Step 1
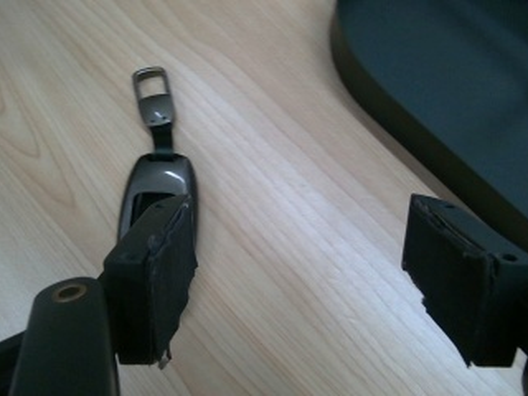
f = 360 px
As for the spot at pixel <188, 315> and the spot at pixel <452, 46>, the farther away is the spot at pixel <452, 46>.
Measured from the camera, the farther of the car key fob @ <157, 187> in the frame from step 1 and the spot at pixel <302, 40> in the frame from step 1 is the spot at pixel <302, 40> in the frame from step 1.
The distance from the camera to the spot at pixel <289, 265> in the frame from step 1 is 19.5 centimetres.
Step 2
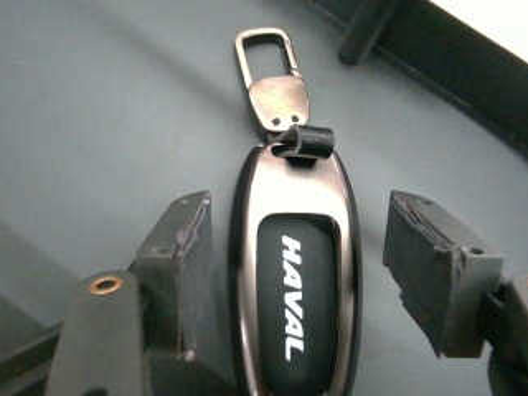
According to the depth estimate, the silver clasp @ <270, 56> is 13.9 centimetres from the camera.
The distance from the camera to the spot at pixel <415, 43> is 13.3 centimetres.
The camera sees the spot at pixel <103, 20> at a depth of 13.6 centimetres.
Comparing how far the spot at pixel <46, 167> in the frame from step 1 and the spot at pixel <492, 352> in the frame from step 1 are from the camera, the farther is the spot at pixel <46, 167> in the frame from step 1.
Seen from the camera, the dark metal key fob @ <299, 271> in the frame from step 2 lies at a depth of 9.2 centimetres.
